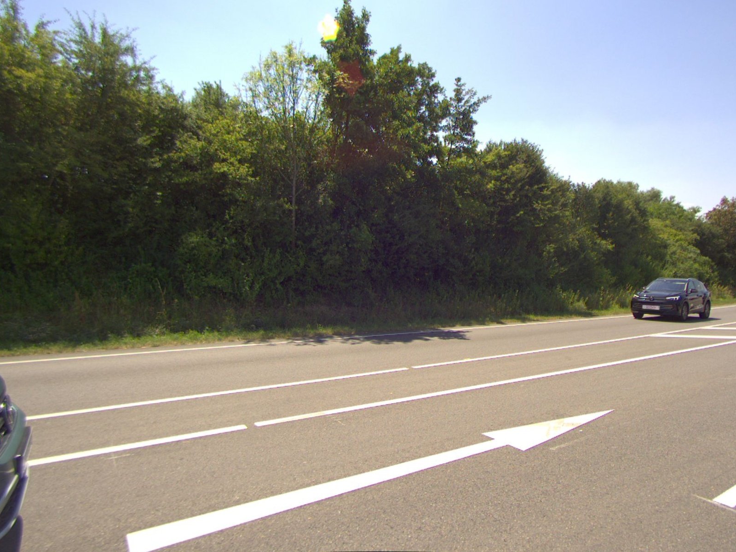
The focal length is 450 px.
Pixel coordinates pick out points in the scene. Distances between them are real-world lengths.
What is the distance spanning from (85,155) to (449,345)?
34.7 feet

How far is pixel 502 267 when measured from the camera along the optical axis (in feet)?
67.4

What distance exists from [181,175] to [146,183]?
3.67ft

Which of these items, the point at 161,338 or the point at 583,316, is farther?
the point at 583,316

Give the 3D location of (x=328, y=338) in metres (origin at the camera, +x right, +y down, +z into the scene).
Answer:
(-0.88, 1.35, 10.13)

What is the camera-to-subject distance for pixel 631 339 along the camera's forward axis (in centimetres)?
1067

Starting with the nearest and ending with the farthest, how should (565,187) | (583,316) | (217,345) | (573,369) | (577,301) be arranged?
(573,369) → (217,345) → (583,316) → (577,301) → (565,187)

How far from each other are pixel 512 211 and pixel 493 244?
173 centimetres

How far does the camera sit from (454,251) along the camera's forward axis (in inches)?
763

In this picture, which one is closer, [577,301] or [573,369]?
[573,369]

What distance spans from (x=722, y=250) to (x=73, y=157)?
187 ft

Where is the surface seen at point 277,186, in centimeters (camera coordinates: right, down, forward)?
(-290, -275, 1463)

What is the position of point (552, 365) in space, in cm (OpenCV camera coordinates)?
(310, 145, 749)

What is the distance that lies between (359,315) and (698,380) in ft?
32.4

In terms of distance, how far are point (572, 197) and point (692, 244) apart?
18.6 metres

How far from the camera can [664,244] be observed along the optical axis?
127 feet

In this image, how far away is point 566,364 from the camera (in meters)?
7.74

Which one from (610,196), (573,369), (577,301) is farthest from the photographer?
(610,196)

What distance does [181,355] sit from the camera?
785 cm

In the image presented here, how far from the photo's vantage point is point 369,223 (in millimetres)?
16141

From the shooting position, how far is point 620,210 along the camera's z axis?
3044 centimetres

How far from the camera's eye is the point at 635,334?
462 inches

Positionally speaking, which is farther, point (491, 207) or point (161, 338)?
point (491, 207)
